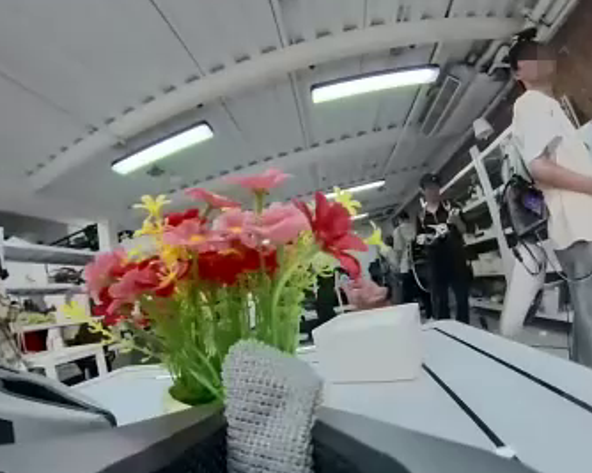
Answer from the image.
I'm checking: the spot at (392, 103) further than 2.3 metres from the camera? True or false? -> true
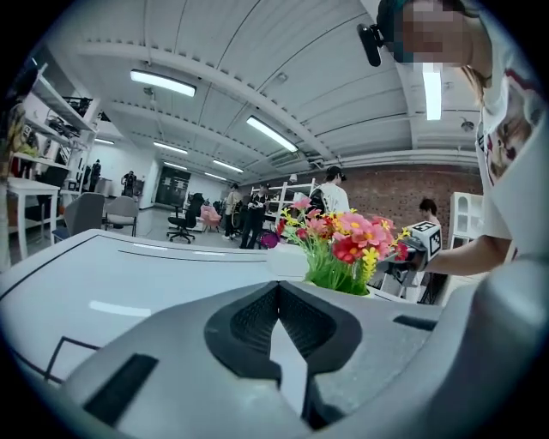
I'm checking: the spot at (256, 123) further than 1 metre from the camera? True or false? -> true
